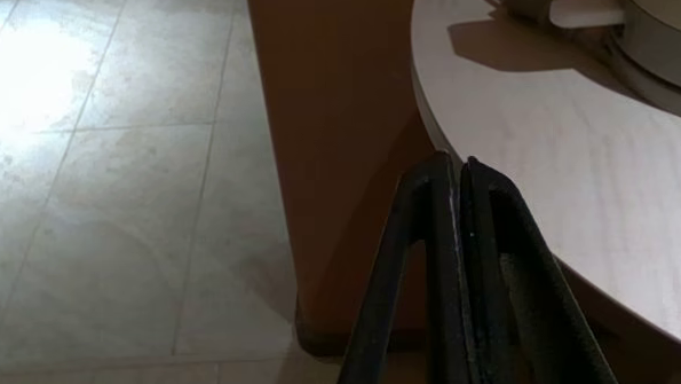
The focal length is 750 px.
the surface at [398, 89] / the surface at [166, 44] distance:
1.23 m.
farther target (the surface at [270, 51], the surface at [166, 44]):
The surface at [166, 44].
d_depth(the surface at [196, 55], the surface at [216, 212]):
0.42 m.
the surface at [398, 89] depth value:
0.89 m.
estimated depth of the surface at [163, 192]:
1.56 m.
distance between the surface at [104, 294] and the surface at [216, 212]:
0.27 m.
